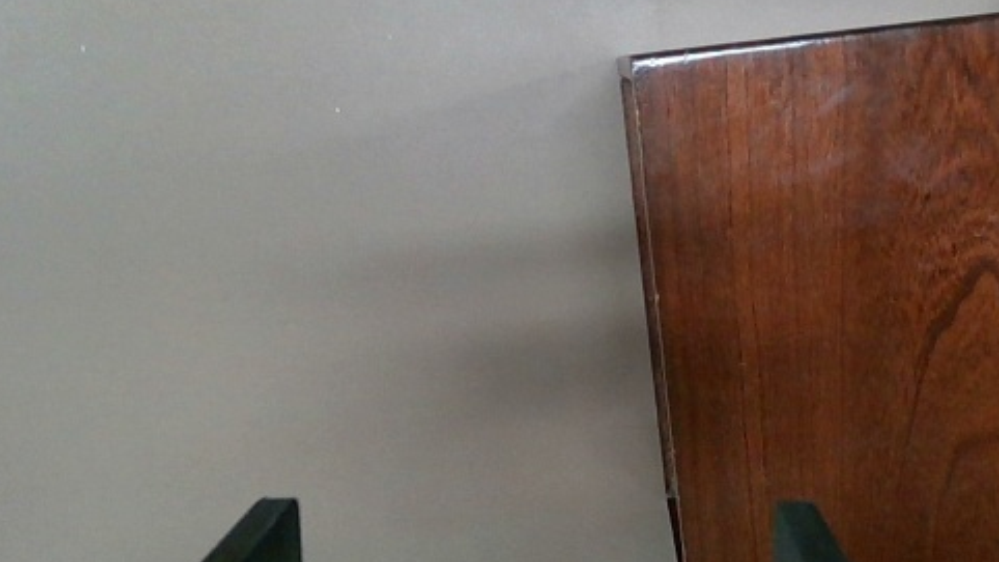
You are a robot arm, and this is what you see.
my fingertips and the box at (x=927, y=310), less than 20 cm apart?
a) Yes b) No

b)

